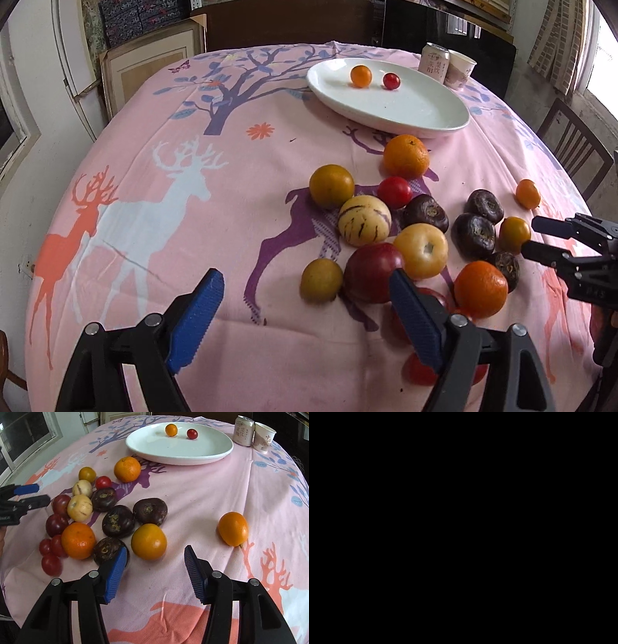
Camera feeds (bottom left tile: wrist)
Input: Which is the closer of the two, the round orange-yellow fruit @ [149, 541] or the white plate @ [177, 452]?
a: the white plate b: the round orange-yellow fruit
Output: b: the round orange-yellow fruit
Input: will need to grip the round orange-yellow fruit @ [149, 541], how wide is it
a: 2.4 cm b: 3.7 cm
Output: b: 3.7 cm
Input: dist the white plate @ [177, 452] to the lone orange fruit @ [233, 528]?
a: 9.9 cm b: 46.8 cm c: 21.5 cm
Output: c: 21.5 cm
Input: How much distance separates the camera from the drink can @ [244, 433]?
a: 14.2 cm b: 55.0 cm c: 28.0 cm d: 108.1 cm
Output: c: 28.0 cm
